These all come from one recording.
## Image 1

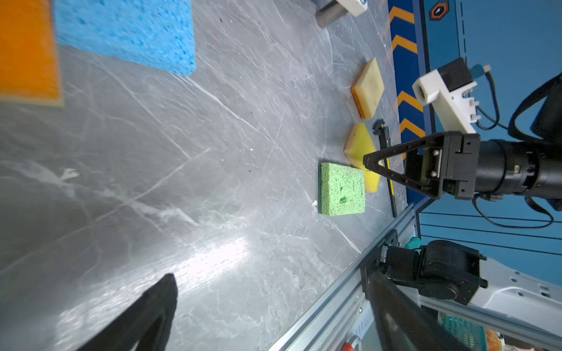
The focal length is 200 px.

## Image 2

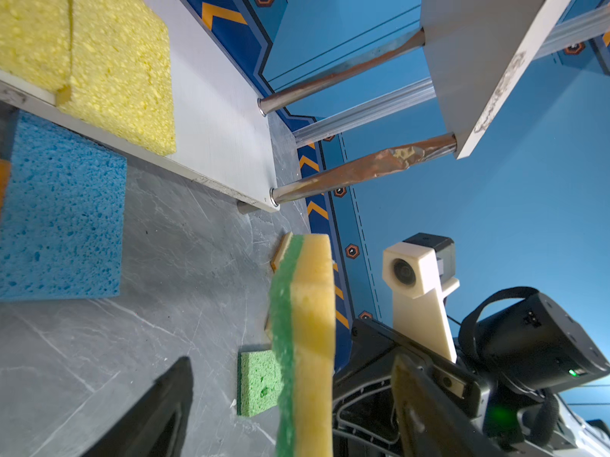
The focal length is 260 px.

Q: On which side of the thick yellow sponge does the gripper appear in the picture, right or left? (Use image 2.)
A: Right.
